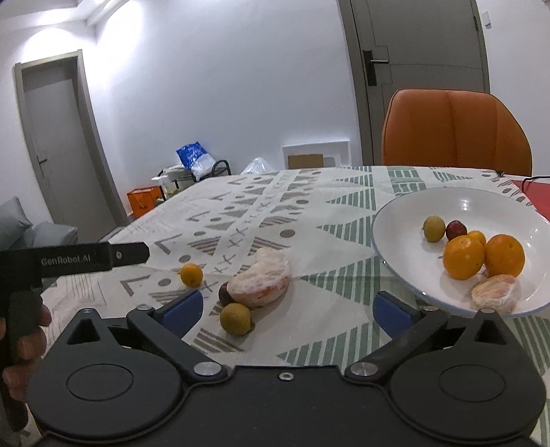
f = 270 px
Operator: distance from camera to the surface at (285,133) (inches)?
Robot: 68.3 inches
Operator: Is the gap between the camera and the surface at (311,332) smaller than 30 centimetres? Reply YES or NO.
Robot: YES
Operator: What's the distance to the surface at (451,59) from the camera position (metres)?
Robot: 1.090 metres
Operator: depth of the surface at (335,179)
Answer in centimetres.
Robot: 46.3 centimetres
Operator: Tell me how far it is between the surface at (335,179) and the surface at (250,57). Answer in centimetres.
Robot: 152.7 centimetres
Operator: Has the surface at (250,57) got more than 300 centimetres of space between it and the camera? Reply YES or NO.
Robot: NO
